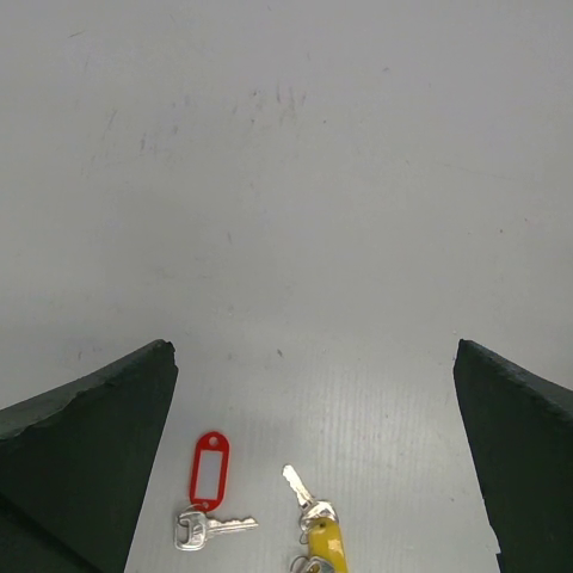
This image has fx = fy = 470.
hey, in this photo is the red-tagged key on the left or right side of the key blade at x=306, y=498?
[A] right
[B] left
B
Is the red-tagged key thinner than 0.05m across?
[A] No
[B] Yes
B
